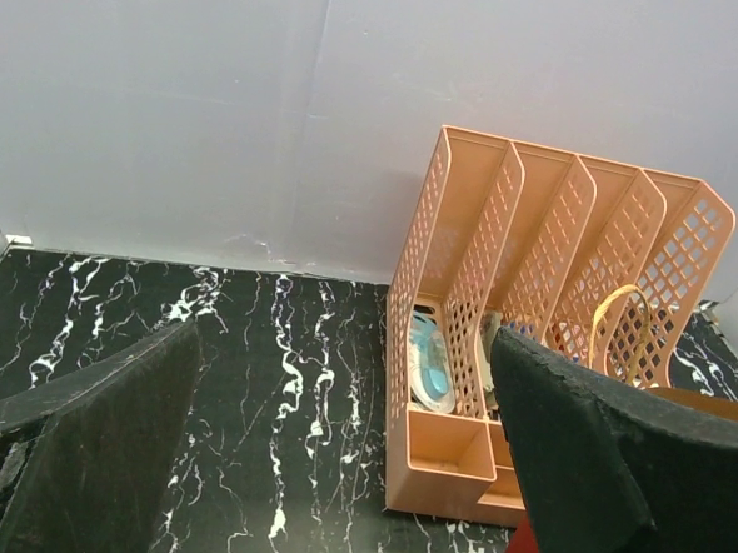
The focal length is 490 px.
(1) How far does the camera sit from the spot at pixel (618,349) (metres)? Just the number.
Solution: 0.687
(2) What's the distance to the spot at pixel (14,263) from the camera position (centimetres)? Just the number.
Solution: 62.8
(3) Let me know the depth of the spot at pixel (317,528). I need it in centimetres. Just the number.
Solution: 46.7
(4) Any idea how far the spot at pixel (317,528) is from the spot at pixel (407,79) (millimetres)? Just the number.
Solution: 501
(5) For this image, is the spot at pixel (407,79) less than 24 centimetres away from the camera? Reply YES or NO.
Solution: NO.
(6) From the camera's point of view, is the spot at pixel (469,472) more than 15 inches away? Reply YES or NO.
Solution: YES.
